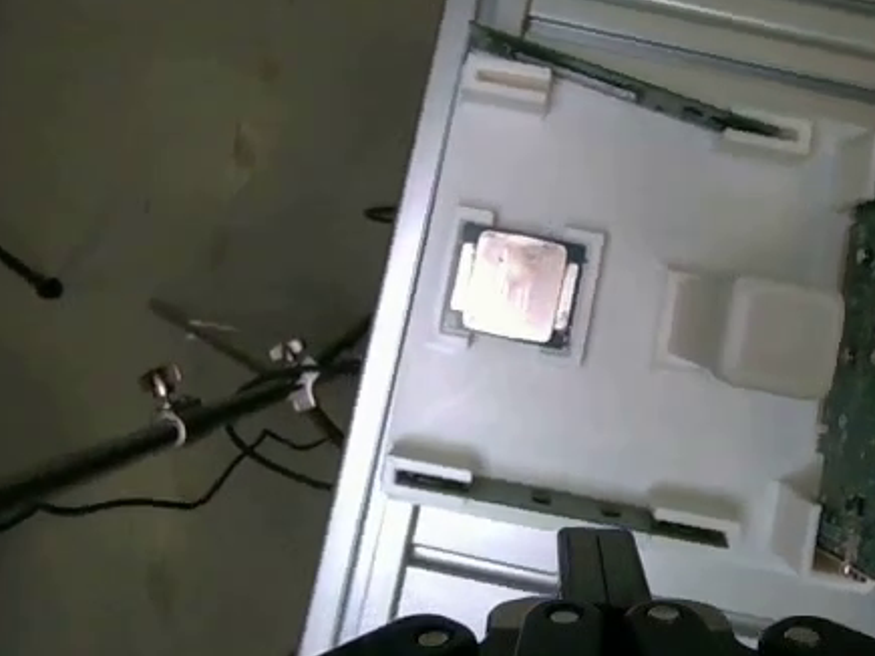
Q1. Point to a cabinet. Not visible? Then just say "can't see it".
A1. can't see it

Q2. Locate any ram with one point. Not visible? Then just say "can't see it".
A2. column 550, row 502

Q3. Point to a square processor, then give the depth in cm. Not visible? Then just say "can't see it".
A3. column 515, row 282, 32.8 cm

